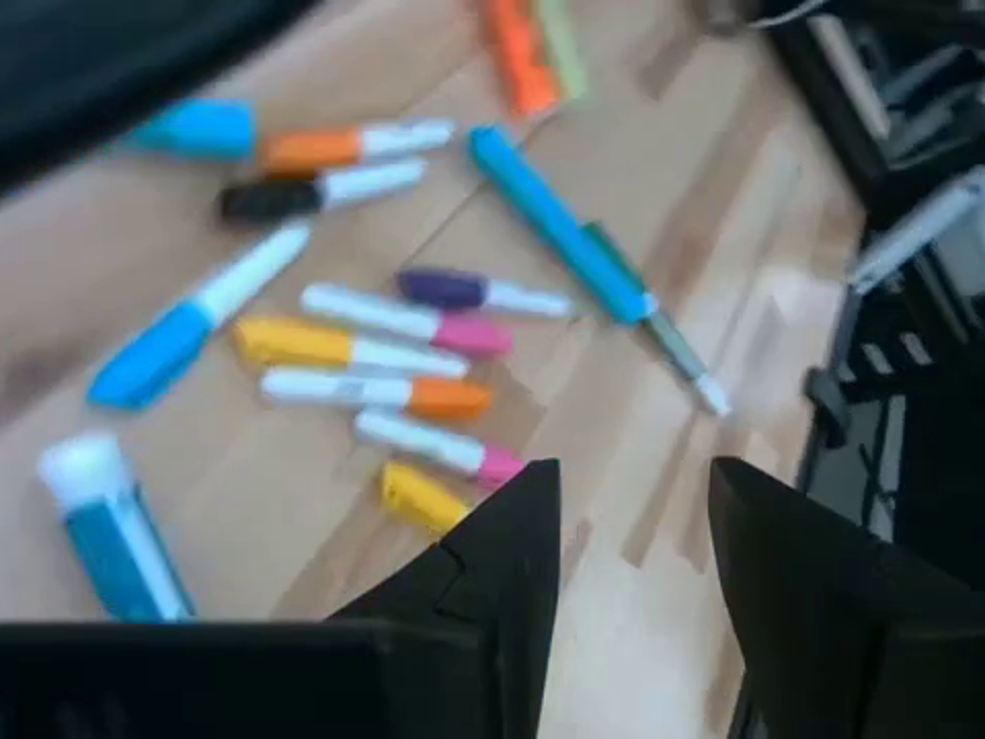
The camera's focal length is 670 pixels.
Operator: Suppose a gust pushed the yellow-capped marker @ [419, 499] leftward in the camera's view. Would that bring it nearer to the blue marker @ [163, 349] side to side?
Robot: Yes.
Operator: Suppose the lens faces north horizontally: is the blue marker @ [163, 349] more to the west or east of the image centre?
Robot: West.
Operator: To come at the yellow-capped marker @ [419, 499] from its side facing the gripper, should you approach it from its right or left, in the camera's view?
Robot: Right.
